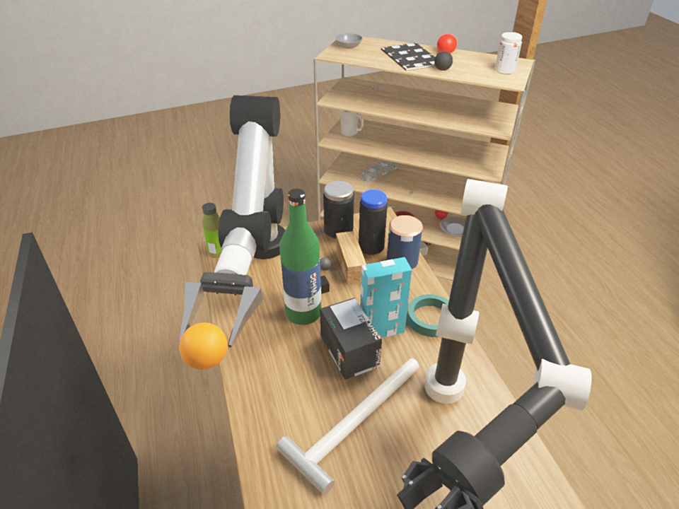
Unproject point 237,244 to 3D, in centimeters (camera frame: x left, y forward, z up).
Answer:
(19.3, 103.2, 1.8)

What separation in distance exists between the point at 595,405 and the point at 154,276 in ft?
6.238

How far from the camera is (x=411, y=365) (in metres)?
1.019

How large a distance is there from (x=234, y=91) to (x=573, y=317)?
109.19 inches

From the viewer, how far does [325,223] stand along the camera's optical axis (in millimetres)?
1326

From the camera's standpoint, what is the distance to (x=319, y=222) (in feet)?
4.571

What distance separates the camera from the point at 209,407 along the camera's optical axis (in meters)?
1.977

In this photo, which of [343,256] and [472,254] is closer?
[472,254]

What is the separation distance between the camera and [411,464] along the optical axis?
0.677 metres

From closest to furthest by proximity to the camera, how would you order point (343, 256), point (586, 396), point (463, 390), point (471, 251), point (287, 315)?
point (586, 396) → point (471, 251) → point (463, 390) → point (287, 315) → point (343, 256)

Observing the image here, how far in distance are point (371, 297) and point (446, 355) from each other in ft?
0.585

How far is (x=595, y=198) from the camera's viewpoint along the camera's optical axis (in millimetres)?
2985

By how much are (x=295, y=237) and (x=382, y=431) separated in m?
0.375

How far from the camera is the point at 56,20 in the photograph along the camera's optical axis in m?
3.221

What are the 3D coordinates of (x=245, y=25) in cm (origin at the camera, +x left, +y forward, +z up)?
(63.0, 367.5, 154.2)

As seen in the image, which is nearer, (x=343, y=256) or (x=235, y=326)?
(x=235, y=326)

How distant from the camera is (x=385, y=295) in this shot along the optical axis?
3.362 ft
